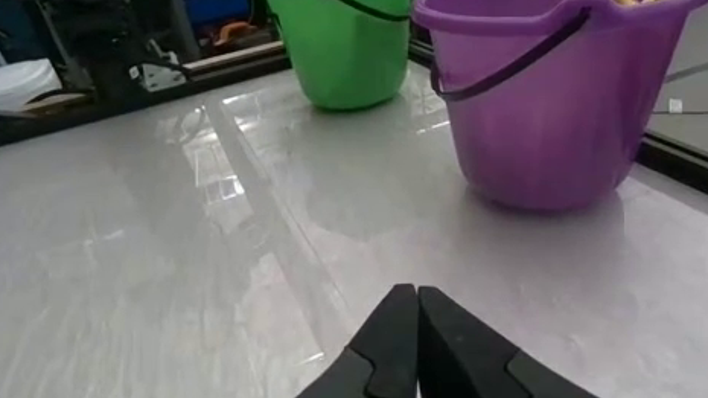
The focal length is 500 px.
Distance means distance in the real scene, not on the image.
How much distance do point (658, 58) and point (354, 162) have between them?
9.65 inches

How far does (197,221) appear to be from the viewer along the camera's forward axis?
0.39 m

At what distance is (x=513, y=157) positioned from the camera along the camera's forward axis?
29.7 cm

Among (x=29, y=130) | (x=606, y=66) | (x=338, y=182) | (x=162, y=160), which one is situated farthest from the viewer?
(x=29, y=130)

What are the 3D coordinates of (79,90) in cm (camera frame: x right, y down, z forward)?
(-36.3, -14.3, 67.0)

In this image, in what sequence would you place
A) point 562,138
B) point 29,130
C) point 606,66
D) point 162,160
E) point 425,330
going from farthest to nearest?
point 29,130, point 162,160, point 562,138, point 606,66, point 425,330

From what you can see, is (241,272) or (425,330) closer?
(425,330)

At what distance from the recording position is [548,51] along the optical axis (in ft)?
0.77

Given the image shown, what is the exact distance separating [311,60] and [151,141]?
207 millimetres

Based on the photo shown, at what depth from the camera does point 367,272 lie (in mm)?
307

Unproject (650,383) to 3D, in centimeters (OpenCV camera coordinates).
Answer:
(13.2, 8.2, 21.1)

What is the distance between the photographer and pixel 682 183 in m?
0.33

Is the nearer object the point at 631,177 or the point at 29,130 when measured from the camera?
the point at 631,177

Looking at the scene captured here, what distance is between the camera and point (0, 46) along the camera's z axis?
7.860 feet

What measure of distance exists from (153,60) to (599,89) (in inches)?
22.07

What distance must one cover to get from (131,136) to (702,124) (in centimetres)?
231.9

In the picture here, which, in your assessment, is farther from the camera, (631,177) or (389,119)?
(389,119)

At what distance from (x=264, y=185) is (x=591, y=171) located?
10.16 inches

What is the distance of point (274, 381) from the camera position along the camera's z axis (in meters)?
0.24

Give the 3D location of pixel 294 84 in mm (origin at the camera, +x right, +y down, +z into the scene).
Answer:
(-77, -149, 659)

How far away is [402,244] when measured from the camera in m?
0.33

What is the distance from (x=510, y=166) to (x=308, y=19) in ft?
0.84

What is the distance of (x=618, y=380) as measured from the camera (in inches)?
8.45
